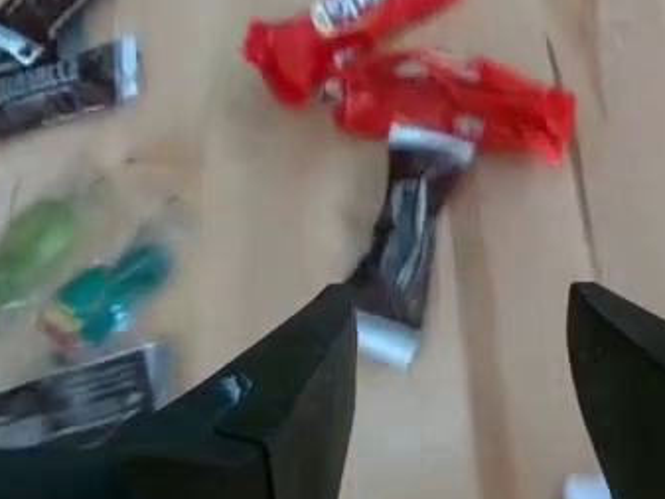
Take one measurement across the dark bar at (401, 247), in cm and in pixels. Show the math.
True span ≈ 7.7 cm
Edges: (371, 358), (435, 130)
Apparent span = √((435 − 371)² + (358 − 130)²) = 237 px
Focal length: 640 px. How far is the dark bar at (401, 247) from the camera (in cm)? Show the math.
Depth = focal length × true span ÷ apparent span = 640 × 7.7 ÷ 237 = 20.8 cm
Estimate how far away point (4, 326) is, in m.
0.224
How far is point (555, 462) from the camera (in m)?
0.186
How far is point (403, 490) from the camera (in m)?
0.189
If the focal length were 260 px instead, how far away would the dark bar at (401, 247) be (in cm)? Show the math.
Depth = focal length × true span ÷ apparent span = 260 × 7.7 ÷ 237 = 8.4 cm
